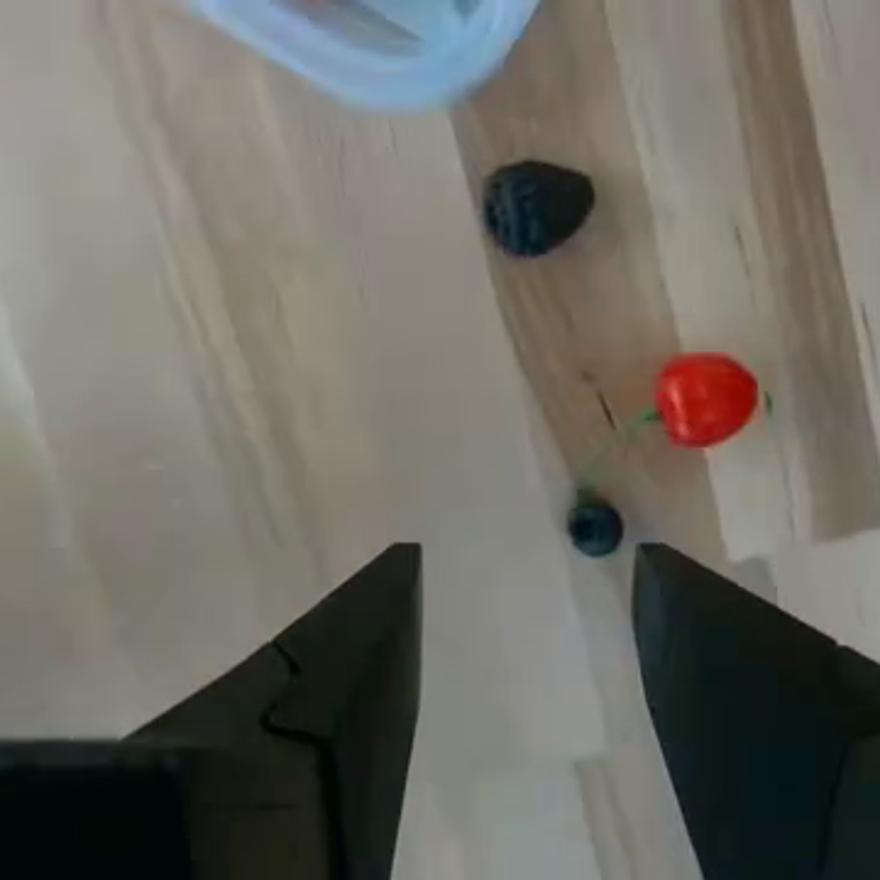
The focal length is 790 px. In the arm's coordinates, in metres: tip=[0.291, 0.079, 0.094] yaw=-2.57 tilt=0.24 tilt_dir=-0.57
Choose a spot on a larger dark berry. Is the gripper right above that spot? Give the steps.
Larger dark berry: pixel (539, 206)
Spot straight below the gripper: (550, 467)
Offset right in the image ≈ -0.003 m
Offset up in the image ≈ 0.066 m
Image right, in the arm's axes = (cos(yaw), sin(yaw)) = (cos(-2.57), sin(-2.57)) = (-0.841, -0.541)
Image up, in the arm's axes = (-sin(yaw), cos(yaw)) = (0.541, -0.841)
Move = offset right * image right + offset up * image up = -0.003 * (-0.841, -0.541) + 0.066 * (0.541, -0.841) = (0.038, -0.054) m
Target = tip + move = (0.291, 0.079) + (0.038, -0.054) = (0.329, 0.025) m
Length of the move = sqrt(0.038^2 + (-0.054)^2) = 0.066 m
Lined up (within 0.02 m)? 0.066 >= 0.02, so no
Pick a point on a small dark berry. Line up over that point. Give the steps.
Small dark berry: pixel (595, 529)
Spot straight below the gripper: (550, 467)
Offset right in the image ≈ 0.012 m
Offset up in the image ≈ -0.015 m
Image right, in the arm's axes = (cos(yaw), sin(yaw)) = (cos(-2.57), sin(-2.57)) = (-0.841, -0.541)
Image up, in the arm's axes = (-sin(yaw), cos(yaw)) = (0.541, -0.841)
Move = offset right * image right + offset up * image up = 0.012 * (-0.841, -0.541) + (-0.015) * (0.541, -0.841) = (-0.018, 0.006) m
Target = tip + move = (0.291, 0.079) + (-0.018, 0.006) = (0.273, 0.085) m
Length of the move = sqrt((-0.018)^2 + 0.006^2) = 0.019 m
Already lined up (within 0.02 m)? 0.019 < 0.02, so yes
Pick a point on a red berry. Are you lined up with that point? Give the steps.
Red berry: pixel (705, 399)
Spot straight below the gripper: (550, 467)
Offset right in the image ≈ 0.037 m
Offset up in the image ≈ 0.020 m
Image right, in the arm's axes = (cos(yaw), sin(yaw)) = (cos(-2.57), sin(-2.57)) = (-0.841, -0.541)
Image up, in the arm's axes = (-sin(yaw), cos(yaw)) = (0.541, -0.841)
Move = offset right * image right + offset up * image up = 0.037 * (-0.841, -0.541) + 0.020 * (0.541, -0.841) = (-0.020, -0.037) m
Target = tip + move = (0.291, 0.079) + (-0.020, -0.037) = (0.271, 0.042) m
Length of the move = sqrt((-0.020)^2 + (-0.037)^2) = 0.042 m
Lined up (within 0.02 m)? 0.042 >= 0.02, so no
